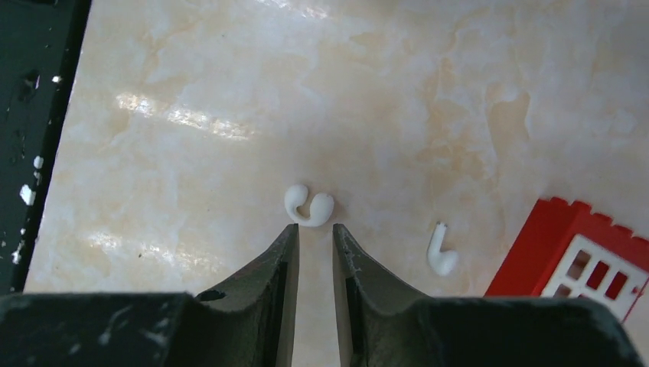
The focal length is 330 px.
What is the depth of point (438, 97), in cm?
19.5
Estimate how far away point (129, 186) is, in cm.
18.1
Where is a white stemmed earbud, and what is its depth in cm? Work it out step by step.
Position in the image: (321, 208)
Edge pixels: (284, 198), (330, 215)
Size in pixels = √((330 - 284)² + (215 - 198)²) = 49 px
Actual size ≈ 2.7 cm
Depth = focal length × actual size / size in pixels = 330 × 2.7 / 49 = 18.2 cm
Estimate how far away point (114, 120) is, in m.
0.18
